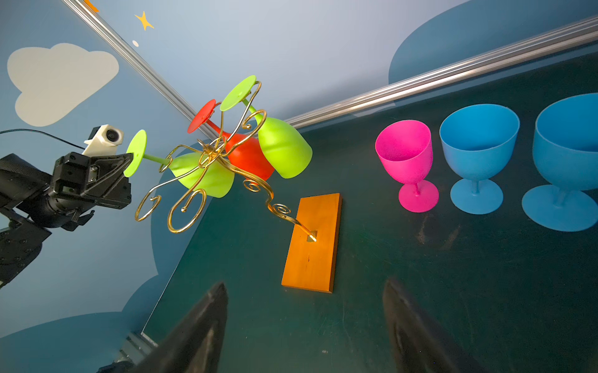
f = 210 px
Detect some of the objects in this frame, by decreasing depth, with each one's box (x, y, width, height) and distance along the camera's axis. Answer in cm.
pink plastic goblet: [375, 120, 64, 93], 39.2 cm
blue plastic goblet: [440, 104, 80, 110], 33.4 cm

